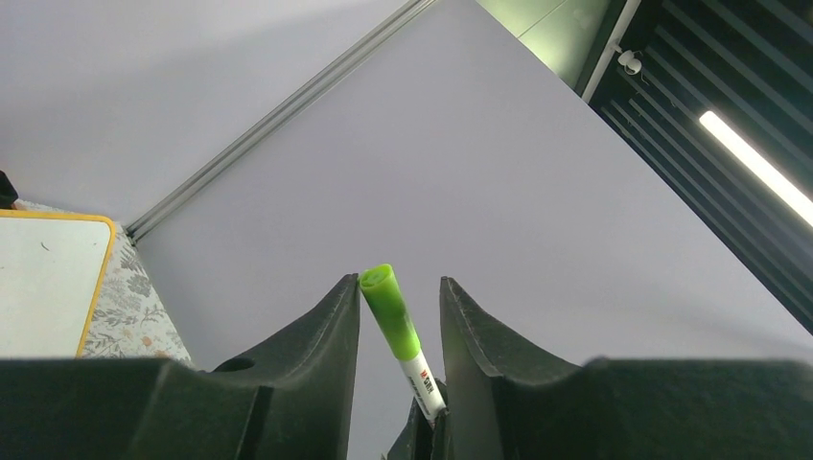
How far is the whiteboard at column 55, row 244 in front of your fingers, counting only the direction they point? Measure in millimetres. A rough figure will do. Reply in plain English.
About 164 millimetres, forward only.
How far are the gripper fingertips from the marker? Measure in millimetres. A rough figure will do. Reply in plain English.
It's 20 millimetres.
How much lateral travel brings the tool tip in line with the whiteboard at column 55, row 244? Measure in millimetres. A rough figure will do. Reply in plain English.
Looks like 340 millimetres to the left.
